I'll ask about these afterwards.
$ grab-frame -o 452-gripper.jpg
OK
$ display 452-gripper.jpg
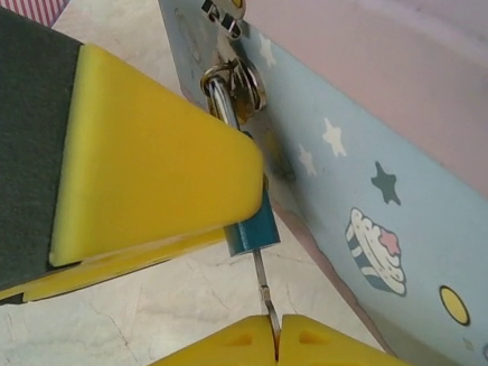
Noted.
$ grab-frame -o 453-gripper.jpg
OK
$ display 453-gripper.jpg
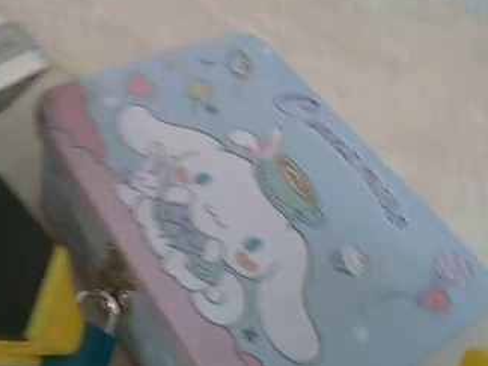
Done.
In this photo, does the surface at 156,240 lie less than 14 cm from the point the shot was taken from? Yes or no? No
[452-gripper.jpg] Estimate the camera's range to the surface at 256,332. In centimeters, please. 8.3 cm
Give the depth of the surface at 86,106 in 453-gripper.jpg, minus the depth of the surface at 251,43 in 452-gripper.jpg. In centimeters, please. 15.8 cm
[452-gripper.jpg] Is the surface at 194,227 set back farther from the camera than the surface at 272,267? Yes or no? No
